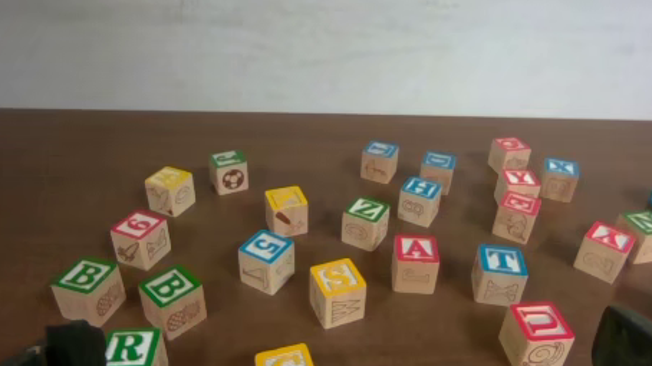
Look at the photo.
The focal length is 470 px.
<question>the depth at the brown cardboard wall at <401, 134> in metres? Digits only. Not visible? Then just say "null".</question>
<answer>null</answer>
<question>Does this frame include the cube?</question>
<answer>yes</answer>
